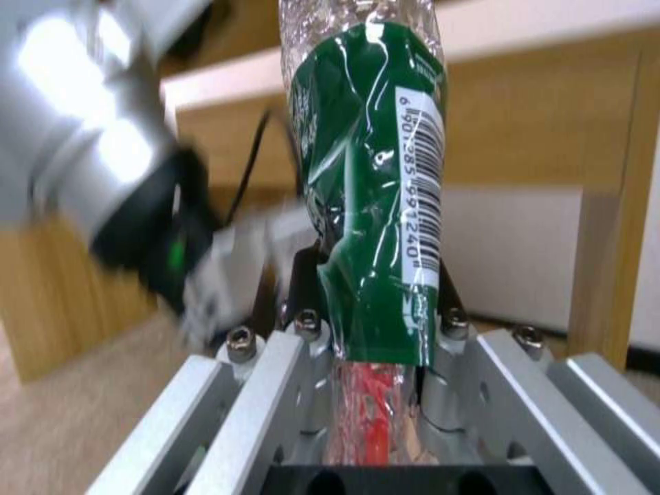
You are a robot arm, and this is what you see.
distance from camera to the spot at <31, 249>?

84.6 centimetres.

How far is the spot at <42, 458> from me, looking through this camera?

66.4 centimetres.

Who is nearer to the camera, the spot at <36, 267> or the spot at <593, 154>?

The spot at <593, 154>.

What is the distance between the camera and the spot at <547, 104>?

28.7 centimetres.

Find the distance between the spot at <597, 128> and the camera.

27.5 centimetres.

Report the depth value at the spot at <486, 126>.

31.5 centimetres.

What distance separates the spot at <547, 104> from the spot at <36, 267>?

111.9 centimetres.

